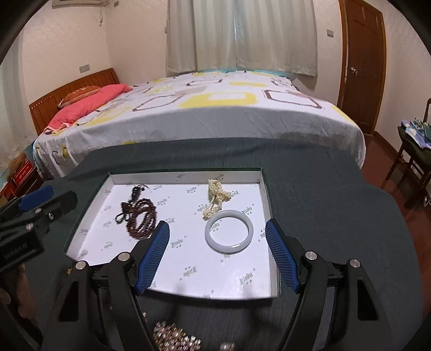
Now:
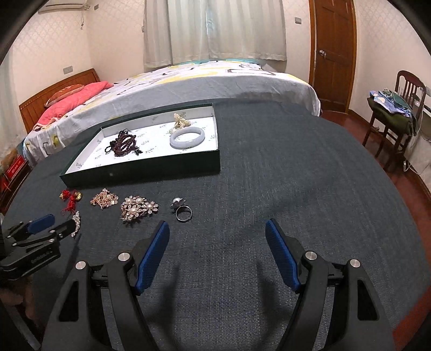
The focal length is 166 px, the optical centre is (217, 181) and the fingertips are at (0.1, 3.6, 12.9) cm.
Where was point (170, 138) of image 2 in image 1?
[205, 228]
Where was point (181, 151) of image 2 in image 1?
[223, 260]
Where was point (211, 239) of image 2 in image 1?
out of view
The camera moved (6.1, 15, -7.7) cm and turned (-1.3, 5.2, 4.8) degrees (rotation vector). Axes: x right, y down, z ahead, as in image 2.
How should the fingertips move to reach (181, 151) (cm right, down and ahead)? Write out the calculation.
In image 1: (223, 260)
Lens distortion: small
With the camera's turn undone = (223, 260) rotated by (1.3, -5.2, -4.8) degrees = (214, 255)
Shift in y = 255 - 151 = 104 px
Pixels from centre = 255 - 181 = 74 px
Depth = (focal length * move down - pixels from centre * move ahead) / shift = (166 * 15 - 74 * (-7.7)) / 104 = (2490 - (-569.8)) / 104 = 3059.8 / 104 = 29.4 cm
Right of the camera = (x - centre x) * depth / focal length = (181 - 217) * 29.4 / 166 = -6.4 cm
Down from the camera = (y - centre y) * depth / focal length = (151 - 181) * 29.4 / 166 = -5.3 cm
From the fingertips = (right, down, depth) - fingertips = (-6.4, -5.3, 29.4) - (0.1, 3.6, 12.9) = (-6.5, -8.9, 16.5) cm
Between the fingers? no
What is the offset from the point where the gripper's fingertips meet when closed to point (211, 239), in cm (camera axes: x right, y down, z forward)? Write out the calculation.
In image 1: out of view, so can't triangulate
Depth by eye ~ 16.5 cm
Right of the camera ~ -0.6 cm
Down from the camera ~ 6.0 cm
From the fingertips = (right, down, depth) - fingertips = (-0.6, 6.0, 16.5) - (0.1, 3.6, 12.9) = (-0.7, 2.4, 3.6) cm
Between the fingers? no
